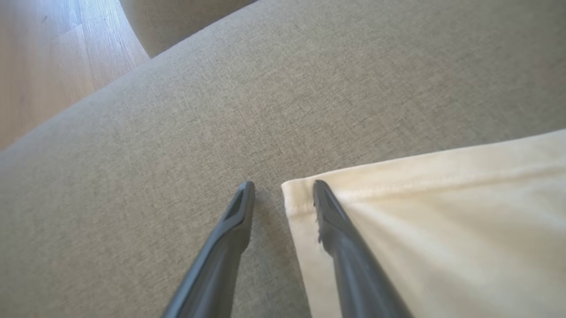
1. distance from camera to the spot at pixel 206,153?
11.5 centimeters.
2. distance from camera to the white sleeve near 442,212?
9.2 centimeters.
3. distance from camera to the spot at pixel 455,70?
10.5 centimeters.
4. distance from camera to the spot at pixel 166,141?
12.3 centimeters.
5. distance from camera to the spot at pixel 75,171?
13.0 centimeters.
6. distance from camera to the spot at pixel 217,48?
14.1 centimeters.
